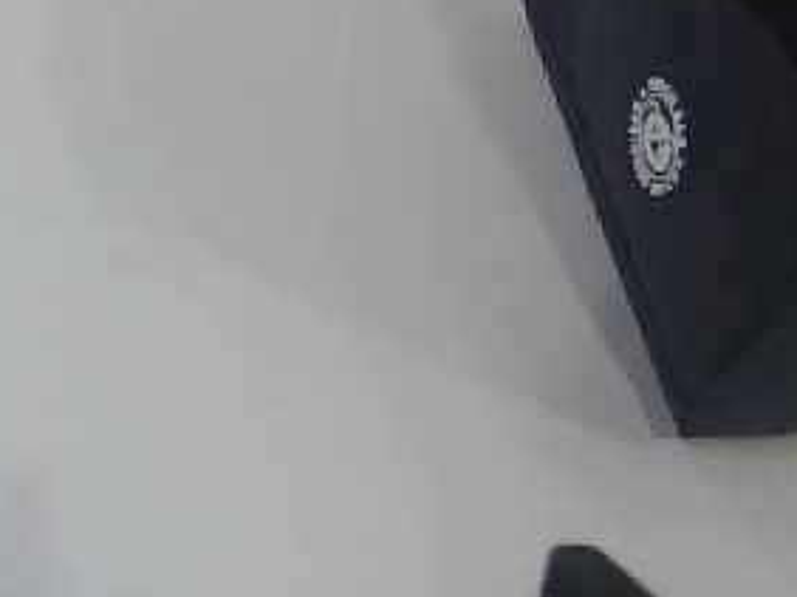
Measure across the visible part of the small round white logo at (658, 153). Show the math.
True span: about 3.4 cm
Opposite edges: (658, 77), (658, 196)
Span in the image = 196 - 77 = 119 px
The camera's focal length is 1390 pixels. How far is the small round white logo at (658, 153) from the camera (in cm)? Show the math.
Depth = focal length * true span / span in the image = 1390 * 3.4 / 119 = 39.7 cm
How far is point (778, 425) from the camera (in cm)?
40.0
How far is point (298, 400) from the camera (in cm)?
42.5
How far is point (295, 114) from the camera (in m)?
0.500
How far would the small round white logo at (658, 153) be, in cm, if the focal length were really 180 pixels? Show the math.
Depth = focal length * true span / span in the image = 180 * 3.4 / 119 = 5.1 cm
